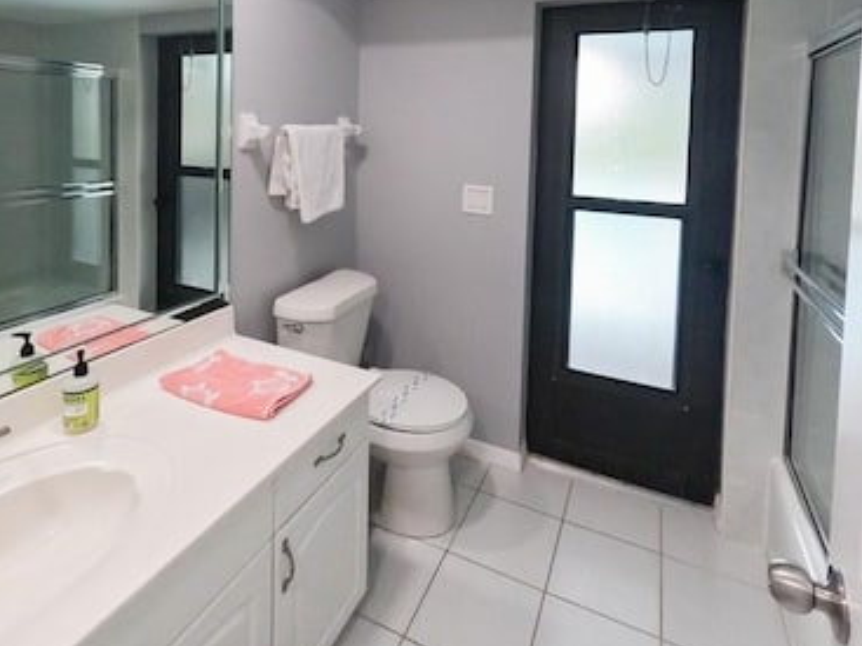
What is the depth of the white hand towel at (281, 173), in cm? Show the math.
Edge pixels: (283, 125), (288, 210)
Real size: about 29.0 cm
Size in pixels = sqrt((288 - 283)^2 + (210 - 125)^2) = 85 px
Focal length: about 650 px
Depth = focal length * real size / size in pixels = 650 * 29.0 / 85 = 221.8 cm
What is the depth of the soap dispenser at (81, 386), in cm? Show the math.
Edge pixels: (82, 348), (80, 434)
Real size: about 18.4 cm
Size in pixels = sqrt((82 - 80)^2 + (434 - 348)^2) = 86 px
Depth = focal length * real size / size in pixels = 650 * 18.4 / 86 = 139.1 cm
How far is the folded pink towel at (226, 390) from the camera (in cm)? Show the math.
Edge pixels: (168, 372), (290, 404)
Real size: about 31.7 cm
Size in pixels = sqrt((290 - 168)^2 + (404 - 372)^2) = 126 px
Depth = focal length * real size / size in pixels = 650 * 31.7 / 126 = 163.5 cm
